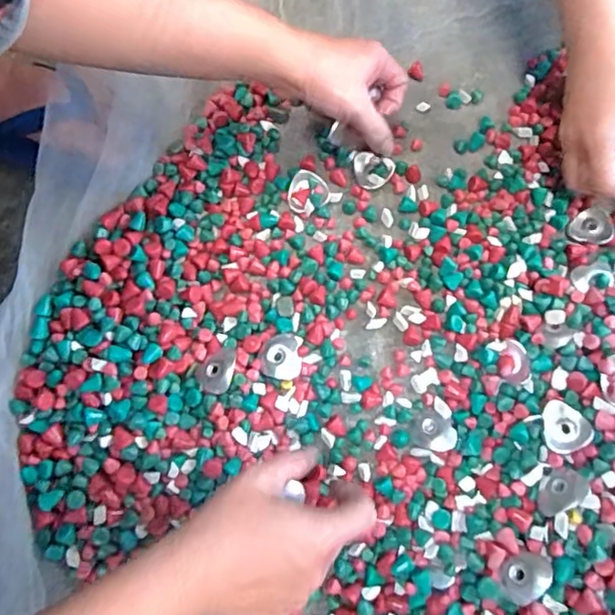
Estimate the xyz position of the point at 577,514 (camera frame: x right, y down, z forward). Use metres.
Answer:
(0.180, 0.136, 0.385)

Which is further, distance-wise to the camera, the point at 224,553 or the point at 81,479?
the point at 81,479

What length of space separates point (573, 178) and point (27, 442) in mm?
471

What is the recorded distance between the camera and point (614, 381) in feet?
1.334

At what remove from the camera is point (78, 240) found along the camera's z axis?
48.9 centimetres

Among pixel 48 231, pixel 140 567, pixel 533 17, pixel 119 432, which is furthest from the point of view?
pixel 533 17

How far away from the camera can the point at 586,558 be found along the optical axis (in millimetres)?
370

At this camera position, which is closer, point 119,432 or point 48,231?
point 119,432

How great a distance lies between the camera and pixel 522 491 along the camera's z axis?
1.339ft

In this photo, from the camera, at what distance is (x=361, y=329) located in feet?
1.556

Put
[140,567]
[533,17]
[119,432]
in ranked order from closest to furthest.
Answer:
[140,567] < [119,432] < [533,17]

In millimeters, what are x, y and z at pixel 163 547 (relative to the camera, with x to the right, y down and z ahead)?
(-75, 125, 318)

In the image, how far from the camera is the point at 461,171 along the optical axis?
19.70 inches

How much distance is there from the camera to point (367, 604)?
1.379 ft

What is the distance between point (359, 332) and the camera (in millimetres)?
474

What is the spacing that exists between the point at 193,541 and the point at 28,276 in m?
0.275

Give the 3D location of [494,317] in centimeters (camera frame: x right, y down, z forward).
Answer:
(15.3, 0.7, 46.6)

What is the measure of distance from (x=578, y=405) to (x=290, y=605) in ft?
0.786

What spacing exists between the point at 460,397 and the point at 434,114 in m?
0.259

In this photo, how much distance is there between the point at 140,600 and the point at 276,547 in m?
0.072

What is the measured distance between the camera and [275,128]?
0.518 metres

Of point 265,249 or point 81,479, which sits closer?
point 81,479

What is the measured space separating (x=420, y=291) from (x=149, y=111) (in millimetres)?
279
